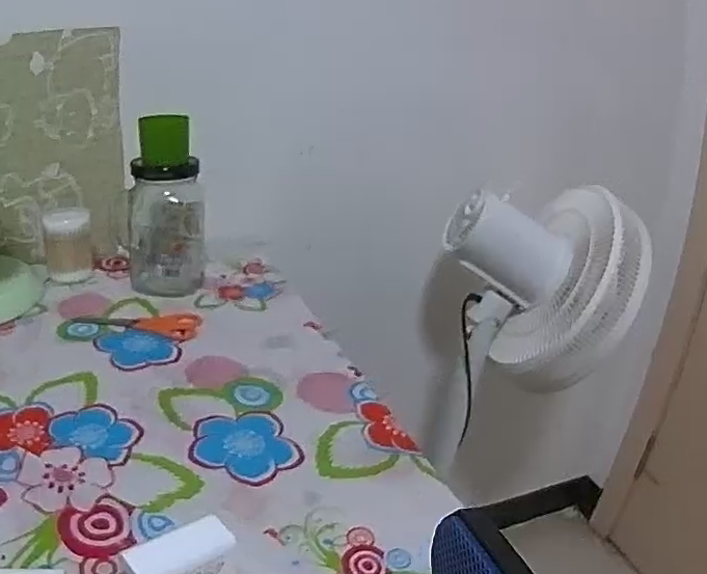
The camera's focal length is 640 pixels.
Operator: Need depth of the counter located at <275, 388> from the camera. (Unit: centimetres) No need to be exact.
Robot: 52 centimeters
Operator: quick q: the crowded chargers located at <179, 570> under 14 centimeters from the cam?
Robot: No
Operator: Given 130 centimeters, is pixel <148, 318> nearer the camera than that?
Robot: Yes
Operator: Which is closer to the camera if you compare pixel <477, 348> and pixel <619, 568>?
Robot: Pixel <477, 348>
